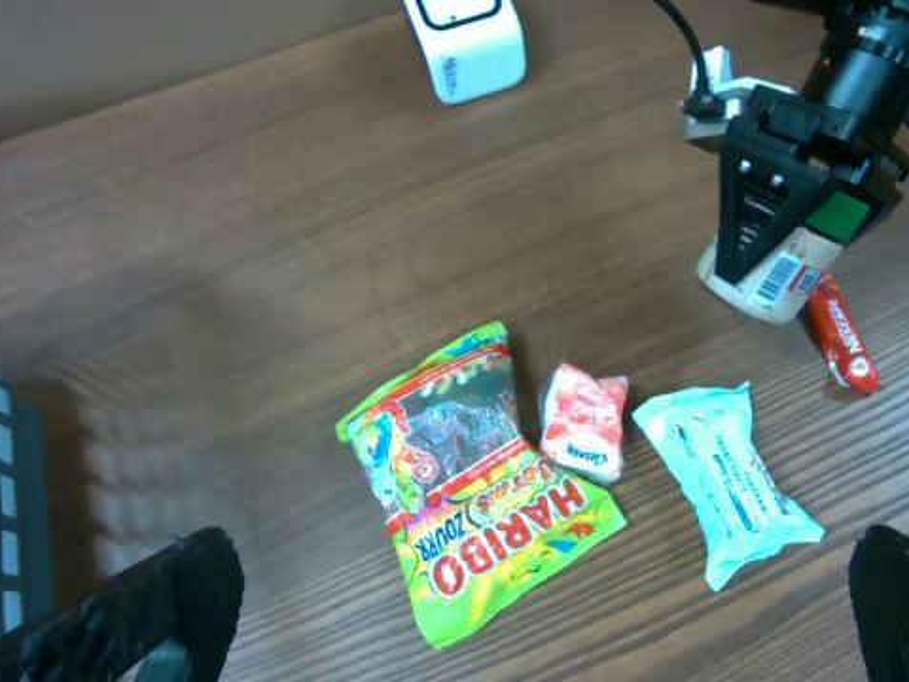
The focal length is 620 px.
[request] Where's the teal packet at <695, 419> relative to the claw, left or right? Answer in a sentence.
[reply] Compared with the jaws, the teal packet at <695, 419> is off to the right.
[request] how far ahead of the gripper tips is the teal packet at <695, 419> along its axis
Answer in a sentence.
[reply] For the fingertips to be even with the teal packet at <695, 419>, the arm must advance 26.9 cm.
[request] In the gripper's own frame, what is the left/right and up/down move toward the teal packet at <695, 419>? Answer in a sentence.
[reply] In gripper coordinates, pointing the fingers straight at the teal packet at <695, 419> calls for a shift of 9.6 cm right and 15.1 cm down.
